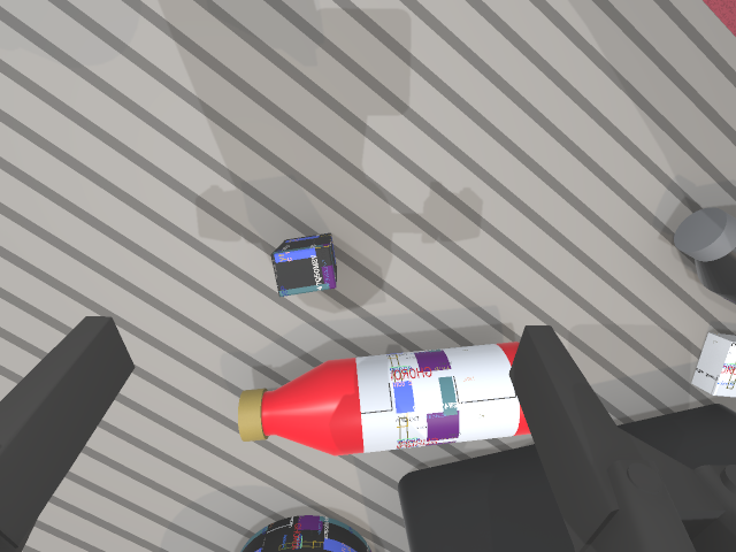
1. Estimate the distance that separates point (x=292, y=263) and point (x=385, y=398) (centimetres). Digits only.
9.2
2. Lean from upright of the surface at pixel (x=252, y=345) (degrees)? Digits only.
90
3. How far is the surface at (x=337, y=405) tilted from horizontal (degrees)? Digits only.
31
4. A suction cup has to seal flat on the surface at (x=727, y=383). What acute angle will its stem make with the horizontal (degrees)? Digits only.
90
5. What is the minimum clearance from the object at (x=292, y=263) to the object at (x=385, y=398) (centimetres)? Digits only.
5.3
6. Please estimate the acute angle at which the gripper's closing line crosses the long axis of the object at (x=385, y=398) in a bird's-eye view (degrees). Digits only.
5
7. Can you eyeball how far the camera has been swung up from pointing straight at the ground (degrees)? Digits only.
14
